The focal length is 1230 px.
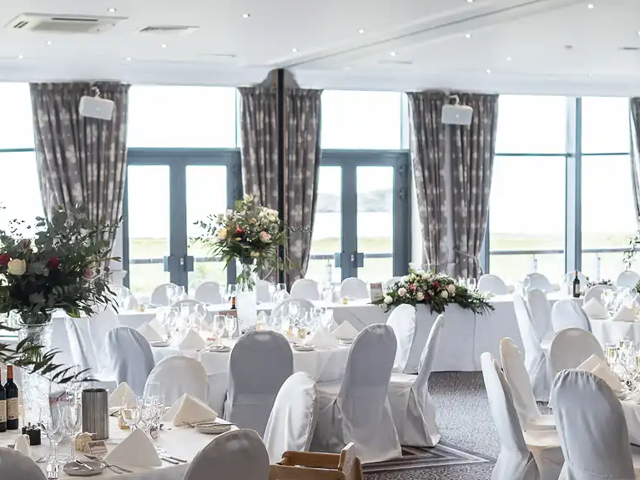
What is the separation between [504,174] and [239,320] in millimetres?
8358

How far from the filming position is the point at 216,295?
13.4m

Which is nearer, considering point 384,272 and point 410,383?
point 410,383

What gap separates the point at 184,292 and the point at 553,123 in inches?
265

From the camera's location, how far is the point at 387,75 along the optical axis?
16323 mm

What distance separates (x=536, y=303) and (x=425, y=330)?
1094mm

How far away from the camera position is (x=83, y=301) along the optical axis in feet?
21.6

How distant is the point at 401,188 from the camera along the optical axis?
57.3 feet

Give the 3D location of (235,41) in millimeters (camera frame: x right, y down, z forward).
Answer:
(-898, -2094, 13017)

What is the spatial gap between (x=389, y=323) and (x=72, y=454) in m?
5.01

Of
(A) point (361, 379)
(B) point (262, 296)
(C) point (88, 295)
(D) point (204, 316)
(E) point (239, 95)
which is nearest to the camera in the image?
(C) point (88, 295)

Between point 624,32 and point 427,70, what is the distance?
3.54 meters

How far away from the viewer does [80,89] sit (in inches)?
585

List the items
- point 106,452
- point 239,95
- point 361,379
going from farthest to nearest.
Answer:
point 239,95 > point 361,379 > point 106,452

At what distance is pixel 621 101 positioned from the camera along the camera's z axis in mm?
19024

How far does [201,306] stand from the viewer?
34.9 ft

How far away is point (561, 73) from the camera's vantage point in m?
17.1

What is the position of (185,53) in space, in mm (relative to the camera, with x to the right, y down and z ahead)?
(-1518, -2100, 13836)

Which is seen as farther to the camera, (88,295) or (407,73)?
(407,73)

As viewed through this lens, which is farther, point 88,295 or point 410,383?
point 410,383

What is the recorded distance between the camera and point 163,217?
15877 mm

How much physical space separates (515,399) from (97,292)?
2.41 meters

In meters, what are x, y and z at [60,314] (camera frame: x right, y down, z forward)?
(-2.32, 0.67, 10.82)
